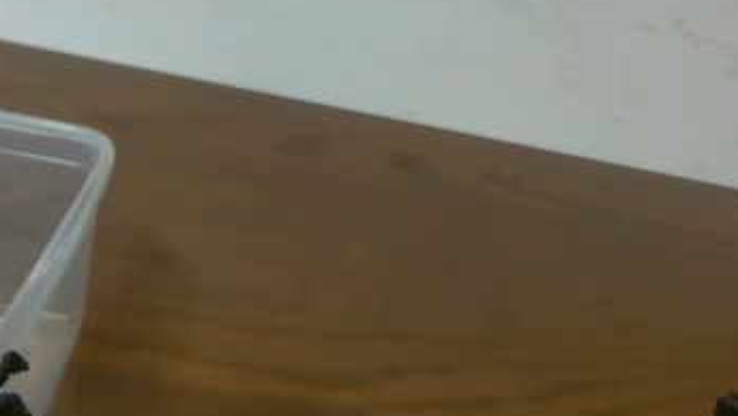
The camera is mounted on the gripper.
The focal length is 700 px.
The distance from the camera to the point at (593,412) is 14.4 in.
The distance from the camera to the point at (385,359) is 14.3 in.
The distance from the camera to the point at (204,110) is 21.8 in.
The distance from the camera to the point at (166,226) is 16.4 in.
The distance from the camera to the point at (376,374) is 13.9 in.
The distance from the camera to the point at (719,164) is 26.0 in.
